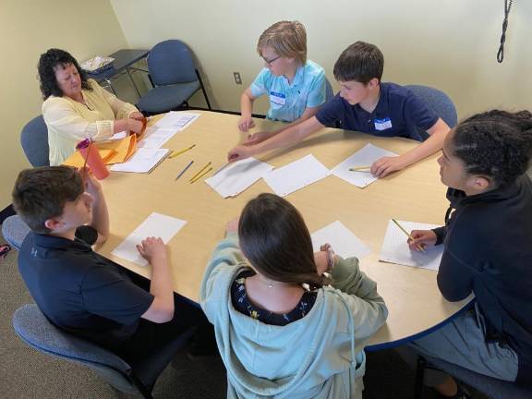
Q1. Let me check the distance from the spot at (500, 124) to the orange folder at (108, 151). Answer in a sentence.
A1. Going straight from the spot at (500, 124) to the orange folder at (108, 151) covers 1.70 m.

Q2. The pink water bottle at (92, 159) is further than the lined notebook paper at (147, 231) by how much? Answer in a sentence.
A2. Subtracting the depth of the lined notebook paper at (147, 231) from that of the pink water bottle at (92, 159) gives 0.30 m.

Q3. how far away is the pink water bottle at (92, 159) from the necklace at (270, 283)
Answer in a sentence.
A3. Between the necklace at (270, 283) and the pink water bottle at (92, 159), the distance is 1.20 m.

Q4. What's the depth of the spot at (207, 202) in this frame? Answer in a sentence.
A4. The distance from the camera to the spot at (207, 202) is 1.76 m.

